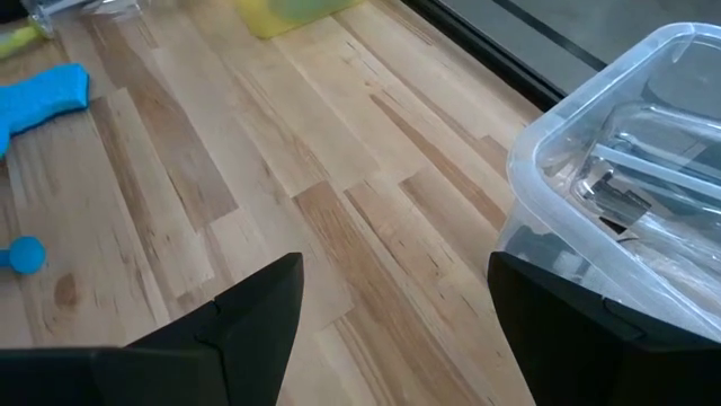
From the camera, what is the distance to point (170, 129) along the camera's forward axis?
388 mm

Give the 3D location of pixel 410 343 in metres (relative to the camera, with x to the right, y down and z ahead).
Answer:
(0.032, 0.106, 0.275)

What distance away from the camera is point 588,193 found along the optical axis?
25.2 cm

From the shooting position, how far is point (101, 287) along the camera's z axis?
0.30m

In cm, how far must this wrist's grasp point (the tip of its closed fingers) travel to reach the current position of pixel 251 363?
5.3

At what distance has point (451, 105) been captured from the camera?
39.6cm

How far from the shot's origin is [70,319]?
0.29m

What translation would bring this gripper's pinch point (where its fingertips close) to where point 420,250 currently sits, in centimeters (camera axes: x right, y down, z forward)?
(3.5, 2.3, 20.3)

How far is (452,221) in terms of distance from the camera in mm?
326

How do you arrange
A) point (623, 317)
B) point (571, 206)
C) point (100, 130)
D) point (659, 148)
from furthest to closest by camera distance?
point (100, 130) → point (659, 148) → point (571, 206) → point (623, 317)

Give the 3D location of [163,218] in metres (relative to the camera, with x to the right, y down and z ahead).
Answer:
(-0.188, 0.015, 0.333)

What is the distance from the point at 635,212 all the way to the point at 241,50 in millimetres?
444

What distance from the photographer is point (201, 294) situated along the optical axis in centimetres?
29.7

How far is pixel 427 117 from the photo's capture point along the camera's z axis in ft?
1.28

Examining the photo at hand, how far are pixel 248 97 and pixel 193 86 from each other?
7.2cm

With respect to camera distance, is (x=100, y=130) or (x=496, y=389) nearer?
(x=496, y=389)

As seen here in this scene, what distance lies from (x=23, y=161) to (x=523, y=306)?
0.49 metres

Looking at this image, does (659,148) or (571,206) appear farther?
(659,148)

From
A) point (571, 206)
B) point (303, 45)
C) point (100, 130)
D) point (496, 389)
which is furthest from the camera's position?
point (303, 45)

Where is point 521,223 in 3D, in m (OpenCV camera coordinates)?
(0.110, 0.015, 0.261)

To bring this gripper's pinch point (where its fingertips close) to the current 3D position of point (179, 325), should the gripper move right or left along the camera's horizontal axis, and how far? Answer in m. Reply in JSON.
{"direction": "left", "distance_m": 0.044}

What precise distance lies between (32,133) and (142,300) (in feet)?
0.83

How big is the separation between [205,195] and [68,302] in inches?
5.39

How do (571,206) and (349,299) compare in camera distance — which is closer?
(571,206)

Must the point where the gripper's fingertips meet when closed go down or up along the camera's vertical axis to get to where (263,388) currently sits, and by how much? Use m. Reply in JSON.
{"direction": "down", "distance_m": 0.020}

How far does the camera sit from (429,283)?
29.7 centimetres

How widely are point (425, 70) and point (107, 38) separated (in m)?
0.41
